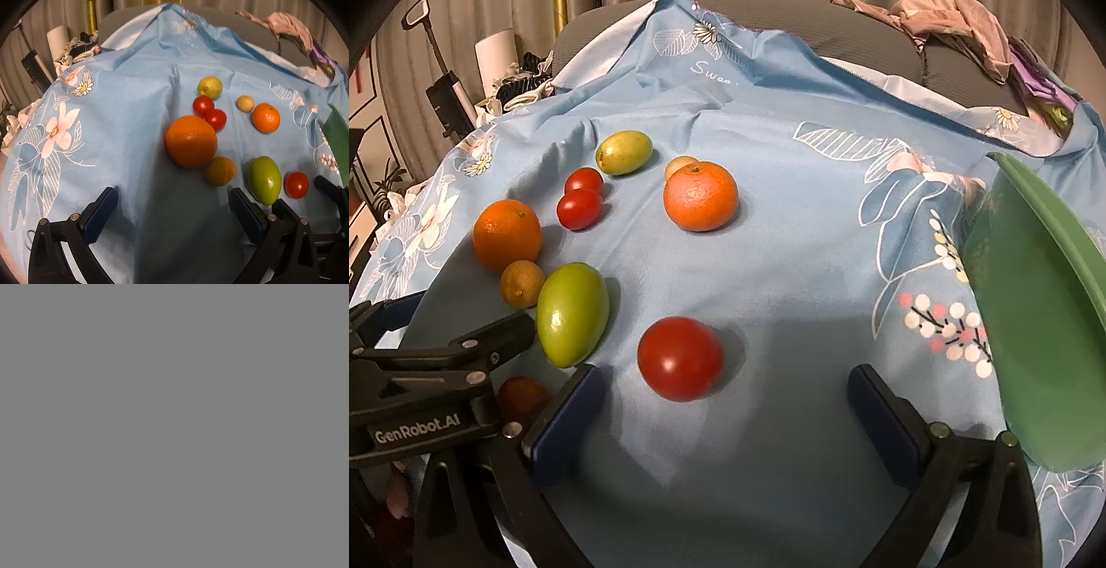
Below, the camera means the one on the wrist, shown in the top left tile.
- Could you estimate how far the mandarin seen at (266, 118) is from the camera in cm? Leave out the unit.
= 12.7
- Who's closer to the camera, the green oval fruit seen at (264, 180) or the tan ball seen at (244, 103)?
= green oval fruit
- What distance separates the yellow-green fruit seen at (209, 87) from the camera in cm? Leave out the unit.
= 15.8
- Estimate depth: the blue flowered cloth seen at (122, 122). Use cm. Leave out the unit.
= 14.4
- Report the point-to-point distance between the small yellow-orange fruit seen at (220, 171) and the mandarin seen at (266, 118). Use cm. Leave out the unit.
= 9.7
- i need the depth for the small yellow-orange fruit seen at (220, 171)
Use cm. Leave out the unit.
= 9.4
- Taking depth into account, what's the distance between the green oval fruit seen at (264, 180) and pixel (224, 176) in cm? Leave out the unit.
= 3.4
